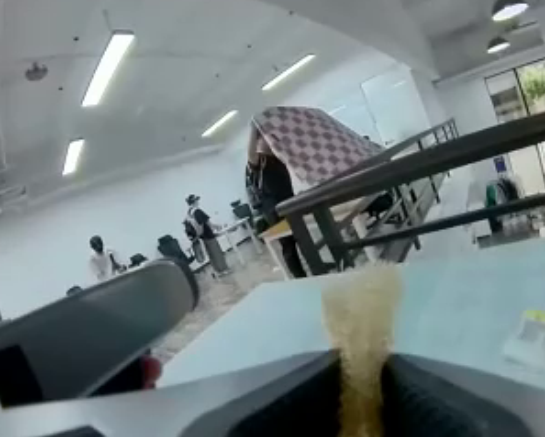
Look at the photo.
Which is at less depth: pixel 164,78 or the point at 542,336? The closer one is the point at 542,336.
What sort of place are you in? A bright, white-walled indoor workspace
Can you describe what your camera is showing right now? A tan, rough-textured object is between my dark gripper fingers above a pale blue surface, with a dark railing, a checkered cloth and several people in a white-walled room behind.
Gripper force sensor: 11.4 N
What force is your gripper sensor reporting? 11.4 N
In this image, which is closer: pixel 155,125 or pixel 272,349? It's pixel 272,349.
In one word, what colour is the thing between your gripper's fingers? Tan
